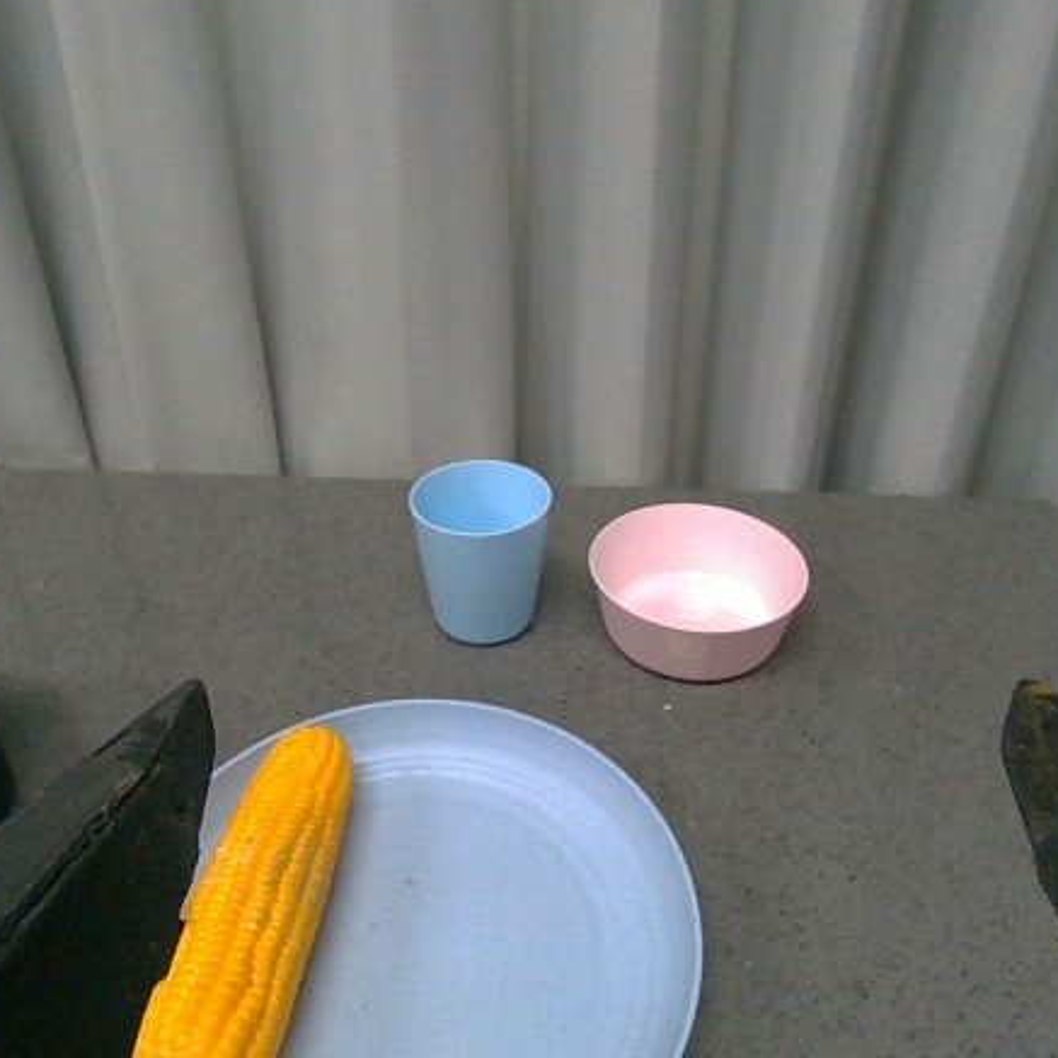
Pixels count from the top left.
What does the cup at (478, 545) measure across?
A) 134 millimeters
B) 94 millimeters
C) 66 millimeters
C
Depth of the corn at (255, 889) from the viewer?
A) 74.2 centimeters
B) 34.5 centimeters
B
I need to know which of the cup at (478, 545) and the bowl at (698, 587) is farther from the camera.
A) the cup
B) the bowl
B
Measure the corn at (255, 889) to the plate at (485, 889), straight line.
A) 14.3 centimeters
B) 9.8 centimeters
B
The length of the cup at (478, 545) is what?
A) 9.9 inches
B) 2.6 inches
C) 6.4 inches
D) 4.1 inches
D
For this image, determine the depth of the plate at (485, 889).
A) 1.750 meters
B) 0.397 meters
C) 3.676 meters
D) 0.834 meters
B
